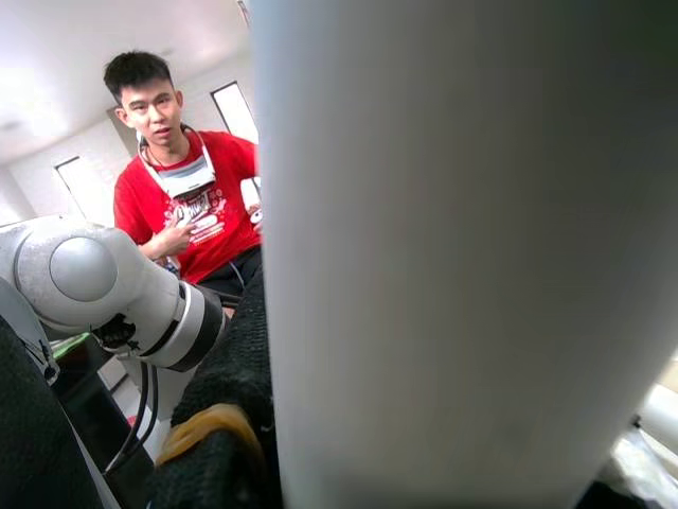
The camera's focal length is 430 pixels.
Could you estimate how far the spot at (161, 341) is from the camera?
1. 19 cm 2. 52 cm 3. 31 cm
3. 31 cm
Not the pixel distance, the real one: how far is the spot at (53, 232) from the spot at (162, 294)?
1. 12 cm 2. 8 cm
2. 8 cm
How do the spot at (35, 268) and the spot at (624, 210) compare, which is closer to the camera?
1. the spot at (35, 268) 2. the spot at (624, 210)
2. the spot at (624, 210)
Between the spot at (35, 268) and the spot at (624, 210), what's the distance?
1. 29 cm 2. 15 cm 3. 55 cm 4. 104 cm
1. 29 cm
From the camera's point of view, is the spot at (625, 62) more than 2.6 cm away?
1. No 2. Yes
2. Yes
